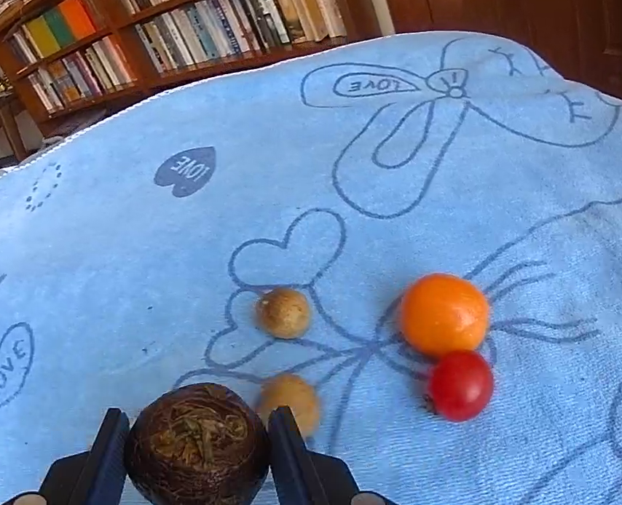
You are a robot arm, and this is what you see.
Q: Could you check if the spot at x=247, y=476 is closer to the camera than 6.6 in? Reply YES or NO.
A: YES
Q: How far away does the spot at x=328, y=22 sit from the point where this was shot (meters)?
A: 1.171 m
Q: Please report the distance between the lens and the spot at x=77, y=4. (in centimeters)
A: 140.1 cm
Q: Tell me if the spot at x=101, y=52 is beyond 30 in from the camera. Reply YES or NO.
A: YES
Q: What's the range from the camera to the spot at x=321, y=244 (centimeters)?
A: 27.3 cm
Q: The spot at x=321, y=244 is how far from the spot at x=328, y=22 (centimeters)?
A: 111.3 cm
